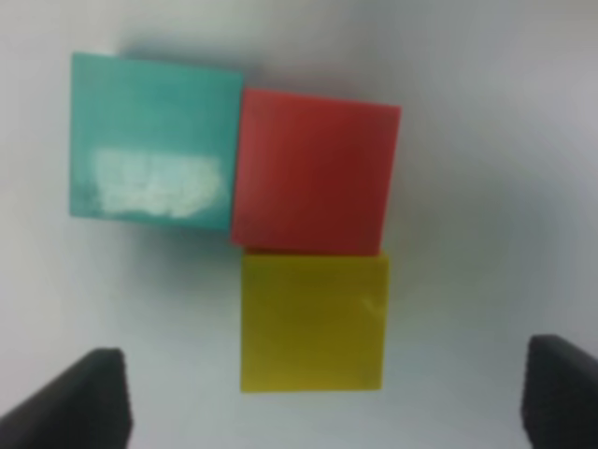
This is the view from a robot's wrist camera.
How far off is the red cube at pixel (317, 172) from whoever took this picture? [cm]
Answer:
14.7 cm
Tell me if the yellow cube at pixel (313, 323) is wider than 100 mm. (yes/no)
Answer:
no
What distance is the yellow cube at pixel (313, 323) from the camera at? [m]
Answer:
0.156 m
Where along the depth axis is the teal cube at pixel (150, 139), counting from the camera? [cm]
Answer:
14.3 cm
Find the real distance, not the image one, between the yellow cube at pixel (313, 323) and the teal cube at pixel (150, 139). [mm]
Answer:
65 mm
